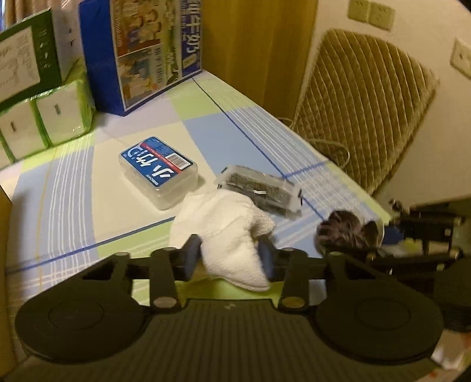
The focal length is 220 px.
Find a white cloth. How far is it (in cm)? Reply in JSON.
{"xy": [233, 234], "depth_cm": 13.6}
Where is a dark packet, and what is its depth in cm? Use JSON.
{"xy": [258, 191], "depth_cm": 21.2}
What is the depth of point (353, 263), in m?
0.079
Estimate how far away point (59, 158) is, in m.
0.259
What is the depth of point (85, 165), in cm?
25.3
